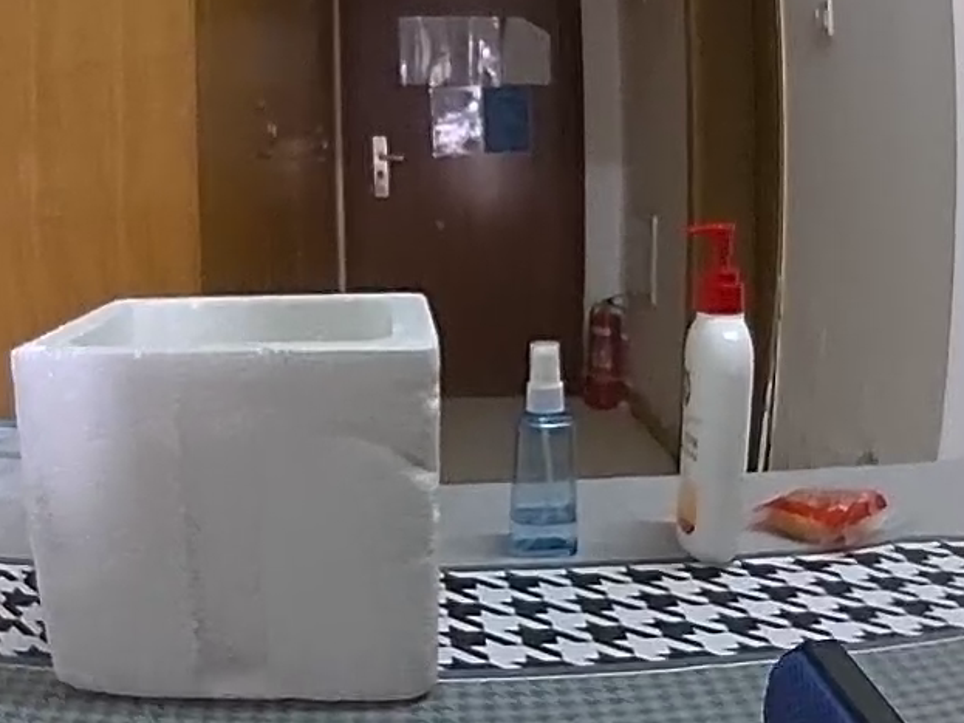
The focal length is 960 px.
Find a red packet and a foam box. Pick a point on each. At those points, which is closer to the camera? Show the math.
Red packet: pixel (820, 514), depth ≈ 55.2 cm
Foam box: pixel (229, 502), depth ≈ 38.7 cm
Depths: 38.7 < 55.2
Closer: foam box
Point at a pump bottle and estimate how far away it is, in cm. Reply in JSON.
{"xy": [718, 434], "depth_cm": 52.2}
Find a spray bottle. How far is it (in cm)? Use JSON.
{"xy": [545, 479], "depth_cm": 56.3}
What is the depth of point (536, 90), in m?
3.890
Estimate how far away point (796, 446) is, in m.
2.103
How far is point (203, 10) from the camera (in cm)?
153.8
